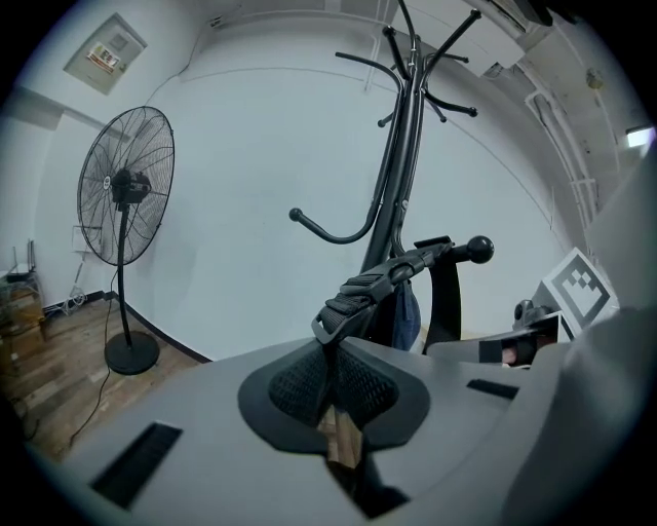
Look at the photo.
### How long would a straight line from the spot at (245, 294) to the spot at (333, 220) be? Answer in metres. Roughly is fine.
approximately 0.63 m

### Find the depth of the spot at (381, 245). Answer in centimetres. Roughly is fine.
approximately 20 cm

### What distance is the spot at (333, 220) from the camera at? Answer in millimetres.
approximately 778 mm

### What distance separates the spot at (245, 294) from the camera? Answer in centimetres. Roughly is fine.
approximately 81 cm

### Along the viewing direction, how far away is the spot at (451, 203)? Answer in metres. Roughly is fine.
approximately 0.80 m

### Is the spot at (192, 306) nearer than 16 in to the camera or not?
no

